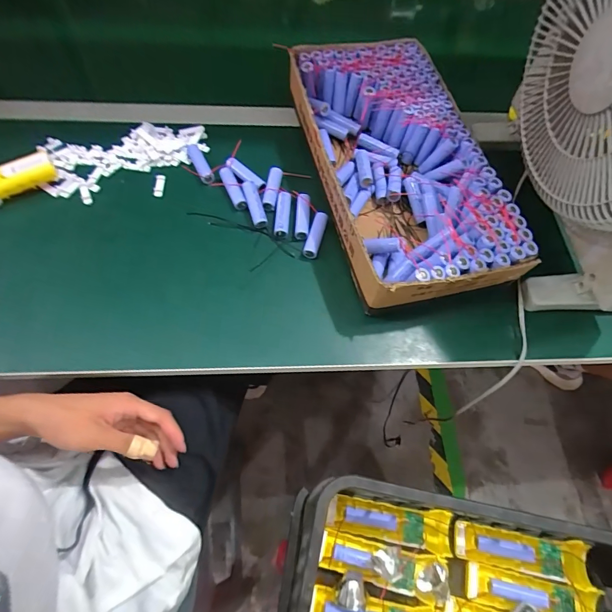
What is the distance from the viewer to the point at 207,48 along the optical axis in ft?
2.49

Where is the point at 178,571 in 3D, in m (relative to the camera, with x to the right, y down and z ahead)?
(-0.143, 0.298, 0.436)

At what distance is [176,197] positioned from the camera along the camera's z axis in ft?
1.79

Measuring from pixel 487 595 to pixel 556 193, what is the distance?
487 mm

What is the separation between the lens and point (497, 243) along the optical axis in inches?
17.74

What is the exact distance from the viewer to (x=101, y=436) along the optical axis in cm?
38.2

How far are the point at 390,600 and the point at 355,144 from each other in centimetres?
62.2

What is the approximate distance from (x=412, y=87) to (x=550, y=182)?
0.785 feet

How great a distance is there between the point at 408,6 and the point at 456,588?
1.17 m

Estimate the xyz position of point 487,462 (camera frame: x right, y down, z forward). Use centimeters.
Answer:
(51.4, 44.3, 110.0)

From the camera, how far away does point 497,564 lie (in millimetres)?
488

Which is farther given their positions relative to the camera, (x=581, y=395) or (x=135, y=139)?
(x=581, y=395)

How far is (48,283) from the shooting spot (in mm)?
490

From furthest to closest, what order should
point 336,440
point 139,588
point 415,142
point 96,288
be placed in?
1. point 336,440
2. point 415,142
3. point 96,288
4. point 139,588

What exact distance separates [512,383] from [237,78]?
1.13 m

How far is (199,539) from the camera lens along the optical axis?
17.30 inches

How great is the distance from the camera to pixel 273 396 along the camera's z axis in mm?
1152

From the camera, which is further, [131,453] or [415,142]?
[415,142]

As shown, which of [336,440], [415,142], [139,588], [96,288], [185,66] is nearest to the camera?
[139,588]

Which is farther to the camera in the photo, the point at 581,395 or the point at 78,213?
the point at 581,395

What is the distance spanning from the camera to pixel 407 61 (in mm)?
580

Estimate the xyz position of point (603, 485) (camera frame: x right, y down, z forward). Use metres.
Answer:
(0.823, 0.496, 1.077)

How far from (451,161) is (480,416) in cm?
86.6
